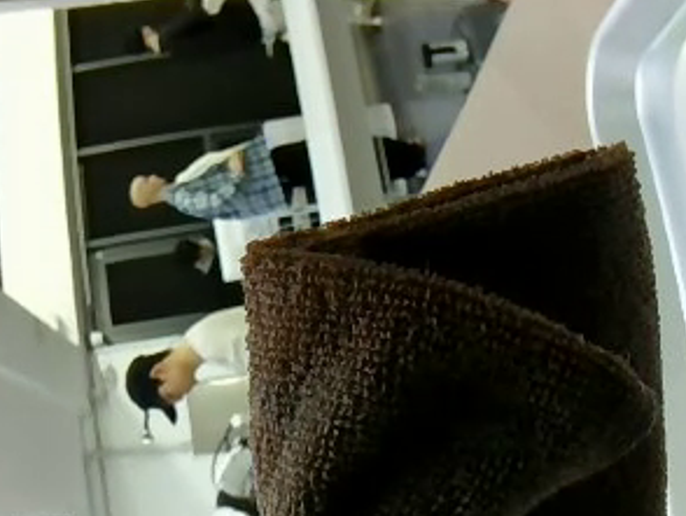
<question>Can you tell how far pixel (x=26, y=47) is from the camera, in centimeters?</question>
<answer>550.9 cm, roughly.</answer>
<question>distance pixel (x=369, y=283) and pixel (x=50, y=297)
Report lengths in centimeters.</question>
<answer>My estimate is 559.2 cm.</answer>
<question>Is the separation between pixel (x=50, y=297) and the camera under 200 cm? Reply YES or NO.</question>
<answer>NO.</answer>
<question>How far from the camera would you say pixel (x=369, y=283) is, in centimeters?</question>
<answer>I'd say 12.1 cm.</answer>
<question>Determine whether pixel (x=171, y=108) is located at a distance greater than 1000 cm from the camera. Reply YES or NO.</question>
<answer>NO.</answer>
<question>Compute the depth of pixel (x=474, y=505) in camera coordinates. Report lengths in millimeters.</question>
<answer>I'd say 122 mm.</answer>
